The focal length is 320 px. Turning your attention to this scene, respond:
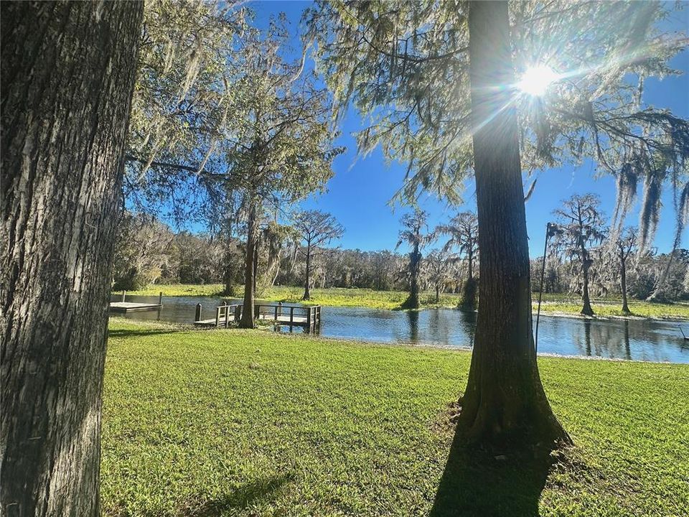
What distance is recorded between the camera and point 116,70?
118 centimetres

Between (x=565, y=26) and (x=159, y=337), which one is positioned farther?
(x=159, y=337)

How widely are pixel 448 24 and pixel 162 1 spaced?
3599mm

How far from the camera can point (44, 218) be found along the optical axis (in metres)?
0.99

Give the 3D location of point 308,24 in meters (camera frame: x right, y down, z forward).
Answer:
(-0.46, -2.95, 4.03)

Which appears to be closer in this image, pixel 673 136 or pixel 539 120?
pixel 673 136

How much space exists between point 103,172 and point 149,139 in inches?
214

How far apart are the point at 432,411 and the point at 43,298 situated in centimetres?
342

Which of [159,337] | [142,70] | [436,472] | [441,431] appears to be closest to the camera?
[436,472]

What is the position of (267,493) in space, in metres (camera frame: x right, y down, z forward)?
(-0.49, 1.50, 2.04)

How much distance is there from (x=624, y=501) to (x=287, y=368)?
4104 millimetres

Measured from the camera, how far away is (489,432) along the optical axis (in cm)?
263

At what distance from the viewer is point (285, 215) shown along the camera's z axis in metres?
9.38

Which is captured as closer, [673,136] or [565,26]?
[673,136]

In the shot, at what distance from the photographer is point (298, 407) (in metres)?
3.44

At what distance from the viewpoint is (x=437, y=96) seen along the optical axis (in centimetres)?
422

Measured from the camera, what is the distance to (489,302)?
278 cm

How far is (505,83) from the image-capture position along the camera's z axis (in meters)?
3.11

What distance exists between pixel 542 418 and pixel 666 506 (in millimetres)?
768

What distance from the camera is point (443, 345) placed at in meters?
9.66

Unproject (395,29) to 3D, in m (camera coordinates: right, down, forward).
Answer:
(0.59, -2.69, 3.76)

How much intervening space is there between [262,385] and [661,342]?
14.6 m

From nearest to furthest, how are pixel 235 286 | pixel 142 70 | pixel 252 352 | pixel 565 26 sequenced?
pixel 565 26
pixel 142 70
pixel 252 352
pixel 235 286
